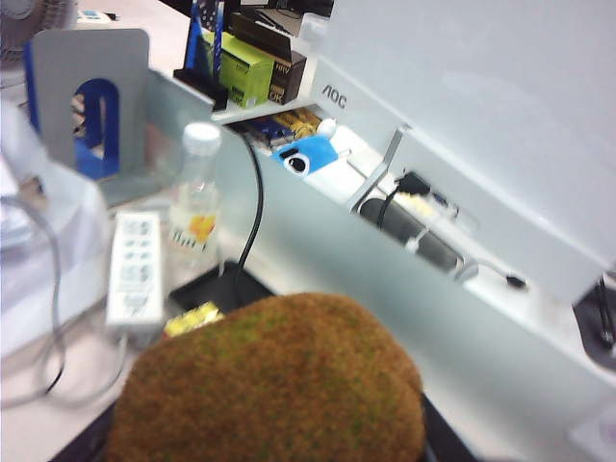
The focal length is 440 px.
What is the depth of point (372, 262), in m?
0.544
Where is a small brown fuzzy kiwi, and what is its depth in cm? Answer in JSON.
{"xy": [298, 377], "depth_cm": 8.4}
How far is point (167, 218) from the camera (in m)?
0.624
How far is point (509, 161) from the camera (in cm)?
52.7
